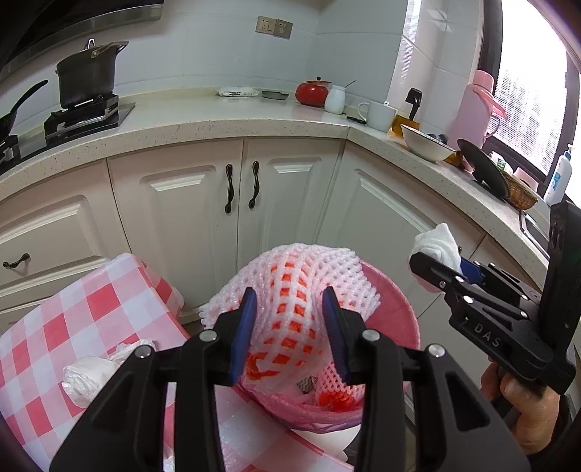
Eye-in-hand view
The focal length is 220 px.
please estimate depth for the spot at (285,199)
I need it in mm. 627
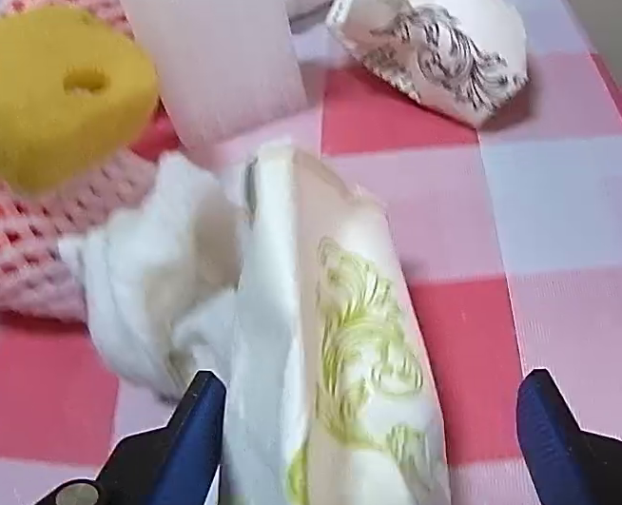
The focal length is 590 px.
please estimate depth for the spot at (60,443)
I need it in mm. 158
